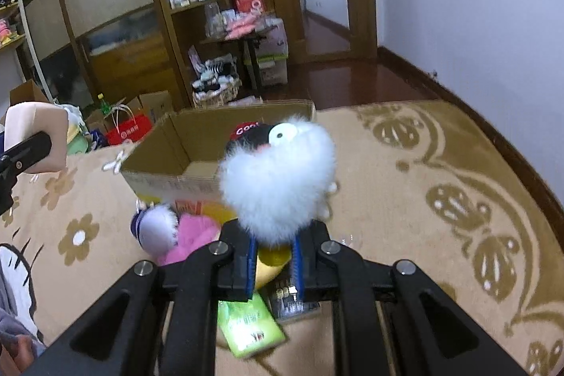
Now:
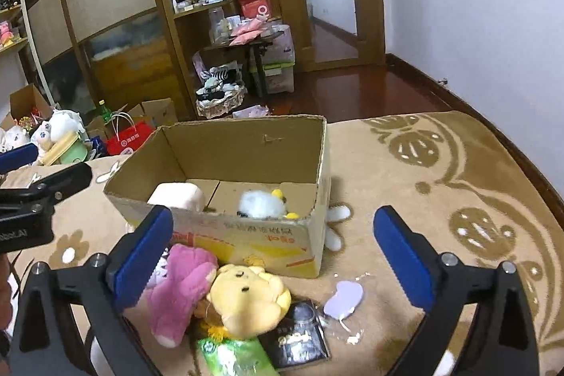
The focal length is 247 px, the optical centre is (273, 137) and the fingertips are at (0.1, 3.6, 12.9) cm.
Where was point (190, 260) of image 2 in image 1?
[197, 227]
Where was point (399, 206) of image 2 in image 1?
[380, 181]
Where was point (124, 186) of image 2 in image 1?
[139, 164]
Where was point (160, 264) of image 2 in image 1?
[172, 233]
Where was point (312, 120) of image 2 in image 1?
[302, 105]
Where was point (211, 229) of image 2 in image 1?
[218, 196]
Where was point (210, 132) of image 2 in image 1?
[212, 118]
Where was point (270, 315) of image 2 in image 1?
[271, 266]
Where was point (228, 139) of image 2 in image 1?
[228, 124]
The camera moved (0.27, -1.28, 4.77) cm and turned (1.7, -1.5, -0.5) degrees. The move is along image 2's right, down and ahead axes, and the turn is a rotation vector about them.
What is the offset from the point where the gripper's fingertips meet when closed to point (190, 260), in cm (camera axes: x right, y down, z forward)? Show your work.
Match in image 1: (197, 227)
Lens distortion: too large to triangulate
Estimated depth ≈ 21.3 cm
Right of the camera ≈ -8.3 cm
Down from the camera ≈ 12.2 cm
Offset = (right, down, depth) − fingertips = (-8.3, 12.2, 21.3) − (0.1, 3.6, 12.9) = (-8.4, 8.6, 8.4) cm
Between the fingers? no
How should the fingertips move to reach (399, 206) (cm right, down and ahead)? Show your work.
Match in image 1: (380, 181)
Lens distortion: too large to triangulate
Estimated depth ≈ 27.7 cm
Right of the camera ≈ 16.0 cm
Down from the camera ≈ 8.8 cm
Offset = (right, down, depth) − fingertips = (16.0, 8.8, 27.7) − (0.1, 3.6, 12.9) = (15.9, 5.2, 14.8) cm
Between the fingers? no
